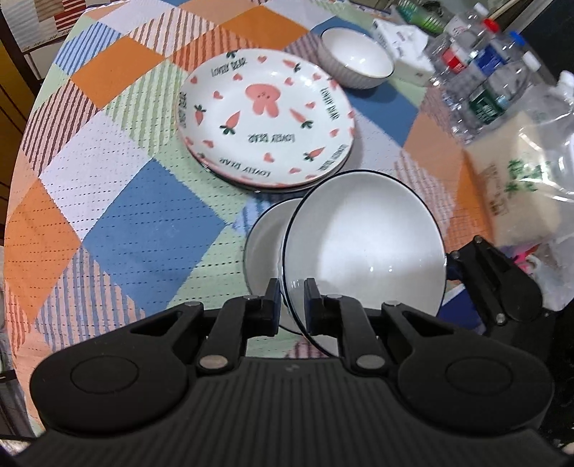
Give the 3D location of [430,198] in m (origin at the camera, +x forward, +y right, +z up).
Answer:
(0.350, 0.203, 0.034)

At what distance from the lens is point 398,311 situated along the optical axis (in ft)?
0.294

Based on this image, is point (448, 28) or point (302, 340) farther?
point (448, 28)

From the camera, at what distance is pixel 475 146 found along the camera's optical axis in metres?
0.374

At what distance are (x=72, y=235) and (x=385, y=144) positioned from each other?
1.374 ft

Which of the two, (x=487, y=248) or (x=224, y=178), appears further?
(x=224, y=178)

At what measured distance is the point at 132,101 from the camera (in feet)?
0.925

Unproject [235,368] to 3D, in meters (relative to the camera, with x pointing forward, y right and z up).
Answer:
(0.059, -0.014, -0.036)

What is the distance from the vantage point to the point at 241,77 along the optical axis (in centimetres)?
29.8

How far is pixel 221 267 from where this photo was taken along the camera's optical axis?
0.257 m

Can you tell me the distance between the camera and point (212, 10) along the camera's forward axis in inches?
14.59

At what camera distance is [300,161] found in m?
0.282

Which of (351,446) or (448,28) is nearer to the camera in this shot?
(351,446)

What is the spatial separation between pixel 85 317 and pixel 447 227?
0.470 m

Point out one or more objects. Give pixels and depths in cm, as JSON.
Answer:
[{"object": "tissue pack", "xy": [402, 43], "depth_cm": 38.2}, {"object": "small white bowl", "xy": [357, 59], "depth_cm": 37.3}, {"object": "checked cloth", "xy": [118, 201], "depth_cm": 24.6}]

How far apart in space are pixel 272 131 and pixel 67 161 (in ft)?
0.850

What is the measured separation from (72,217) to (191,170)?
15.3cm

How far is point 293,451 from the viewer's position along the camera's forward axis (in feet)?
0.112
